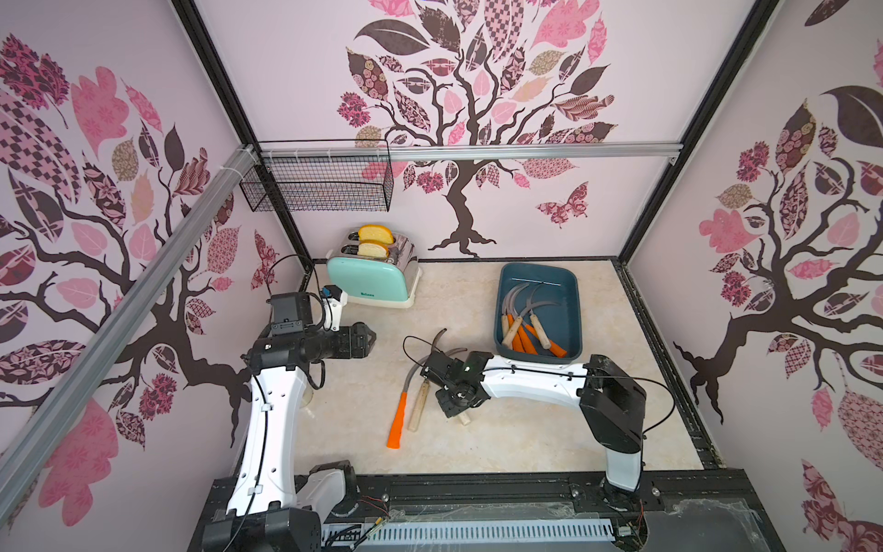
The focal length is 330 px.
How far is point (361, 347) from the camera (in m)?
0.670
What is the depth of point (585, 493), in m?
0.751
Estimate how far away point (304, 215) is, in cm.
114.4
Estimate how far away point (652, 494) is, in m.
0.751
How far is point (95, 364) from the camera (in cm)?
49.5
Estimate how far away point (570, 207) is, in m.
1.135
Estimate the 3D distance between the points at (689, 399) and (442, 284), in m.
0.813
